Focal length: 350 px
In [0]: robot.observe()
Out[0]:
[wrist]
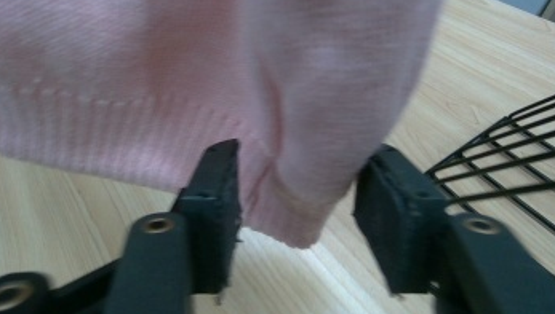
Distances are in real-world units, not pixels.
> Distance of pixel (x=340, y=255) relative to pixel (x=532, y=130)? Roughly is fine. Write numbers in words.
One hundred ninety-four millimetres
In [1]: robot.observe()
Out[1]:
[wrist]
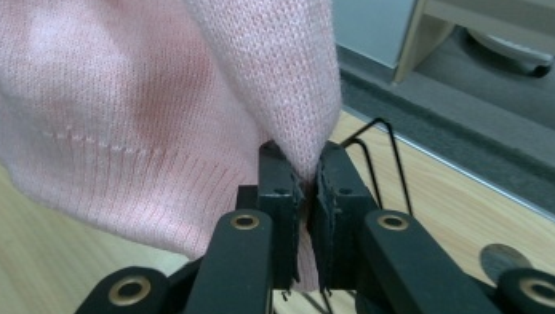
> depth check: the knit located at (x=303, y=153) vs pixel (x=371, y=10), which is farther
Pixel (x=371, y=10)
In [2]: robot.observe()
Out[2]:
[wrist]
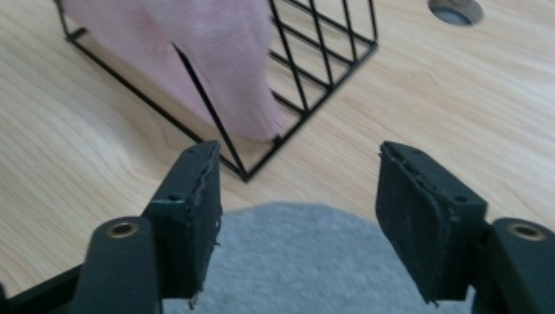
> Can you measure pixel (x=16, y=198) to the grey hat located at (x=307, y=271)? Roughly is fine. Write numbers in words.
One hundred seventy-four millimetres
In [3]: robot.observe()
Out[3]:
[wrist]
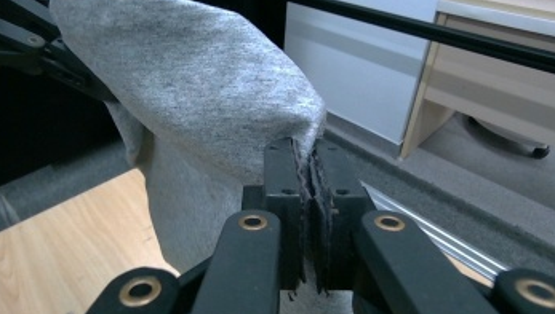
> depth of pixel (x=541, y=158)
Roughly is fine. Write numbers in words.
One thousand six hundred twenty-nine millimetres
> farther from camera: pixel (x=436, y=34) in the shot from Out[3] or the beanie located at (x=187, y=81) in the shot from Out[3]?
Pixel (x=436, y=34) in the shot from Out[3]
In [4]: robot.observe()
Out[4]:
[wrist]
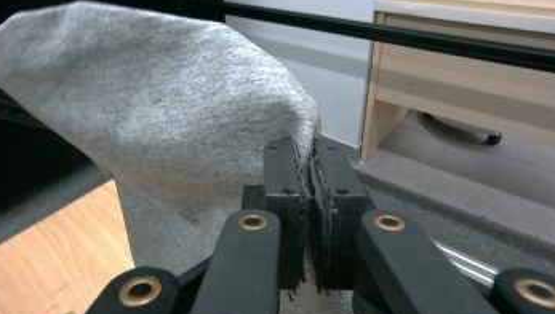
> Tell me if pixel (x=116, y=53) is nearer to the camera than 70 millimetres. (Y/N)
N
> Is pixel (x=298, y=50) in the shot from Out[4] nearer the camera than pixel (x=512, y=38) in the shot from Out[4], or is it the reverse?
Pixel (x=512, y=38) in the shot from Out[4]
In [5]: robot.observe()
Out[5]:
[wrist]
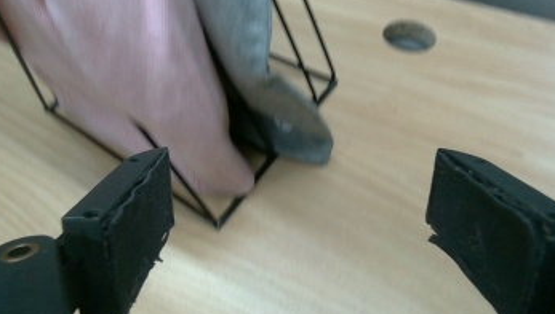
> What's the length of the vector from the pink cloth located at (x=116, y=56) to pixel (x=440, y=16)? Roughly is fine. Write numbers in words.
Three hundred twenty-one millimetres
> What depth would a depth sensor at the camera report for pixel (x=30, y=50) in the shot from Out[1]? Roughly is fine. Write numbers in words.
One hundred eight millimetres
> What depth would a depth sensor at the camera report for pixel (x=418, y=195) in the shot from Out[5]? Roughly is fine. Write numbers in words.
Two hundred thirty-four millimetres
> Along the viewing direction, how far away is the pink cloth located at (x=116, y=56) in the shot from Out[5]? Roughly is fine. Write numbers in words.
One hundred fifty-seven millimetres
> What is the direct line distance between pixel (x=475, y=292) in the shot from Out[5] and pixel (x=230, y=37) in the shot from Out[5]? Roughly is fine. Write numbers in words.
One hundred ninety-two millimetres
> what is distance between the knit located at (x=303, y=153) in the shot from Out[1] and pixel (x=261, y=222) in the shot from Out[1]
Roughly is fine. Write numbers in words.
Twenty-nine millimetres
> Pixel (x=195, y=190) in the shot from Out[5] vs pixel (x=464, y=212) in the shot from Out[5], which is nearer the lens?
Pixel (x=464, y=212) in the shot from Out[5]
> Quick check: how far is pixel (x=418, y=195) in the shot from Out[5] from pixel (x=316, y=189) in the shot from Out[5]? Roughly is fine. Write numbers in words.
Sixty-eight millimetres
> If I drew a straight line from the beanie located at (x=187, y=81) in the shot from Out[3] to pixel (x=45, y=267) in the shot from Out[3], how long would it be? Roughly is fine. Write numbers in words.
Five hundred six millimetres
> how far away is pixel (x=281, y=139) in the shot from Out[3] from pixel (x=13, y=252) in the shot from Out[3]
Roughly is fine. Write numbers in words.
Five hundred seventy-two millimetres
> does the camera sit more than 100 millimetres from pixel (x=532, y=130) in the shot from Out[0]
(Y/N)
Y
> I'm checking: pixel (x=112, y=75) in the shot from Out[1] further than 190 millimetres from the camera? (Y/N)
N
